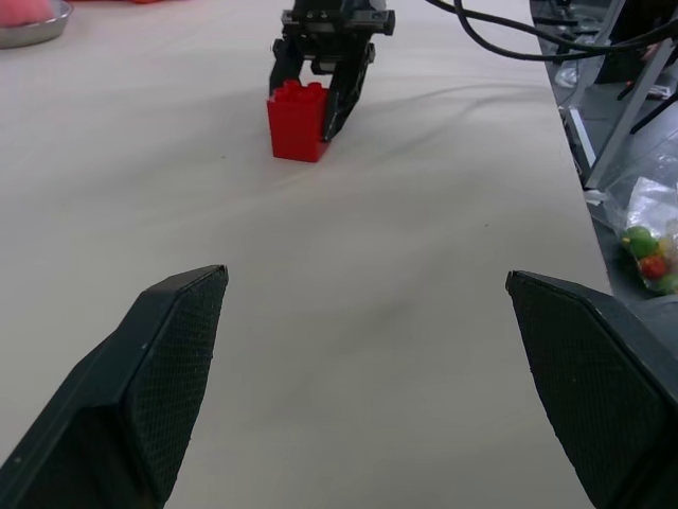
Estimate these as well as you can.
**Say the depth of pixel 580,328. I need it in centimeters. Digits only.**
7.4

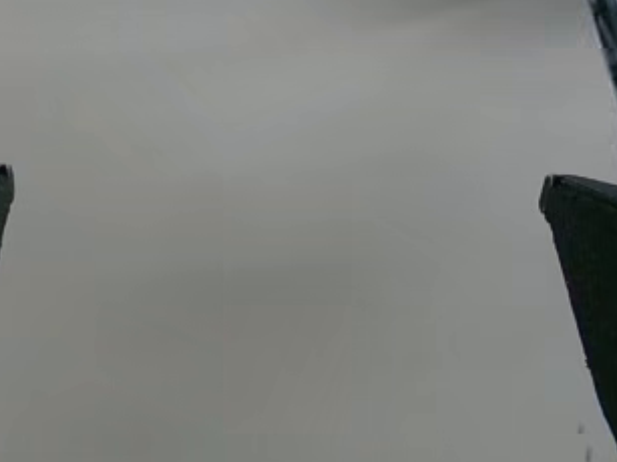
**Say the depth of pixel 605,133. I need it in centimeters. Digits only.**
27.5

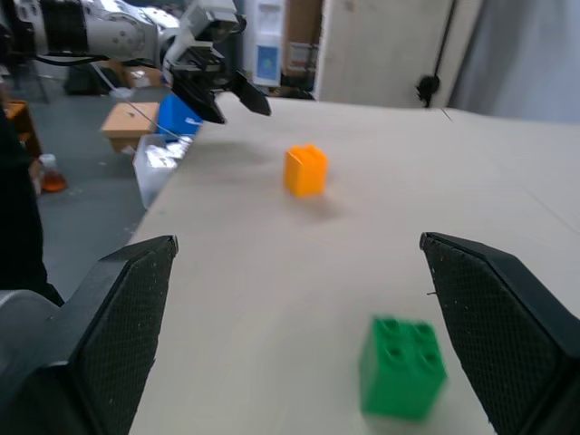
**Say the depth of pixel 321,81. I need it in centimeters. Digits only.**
116.8

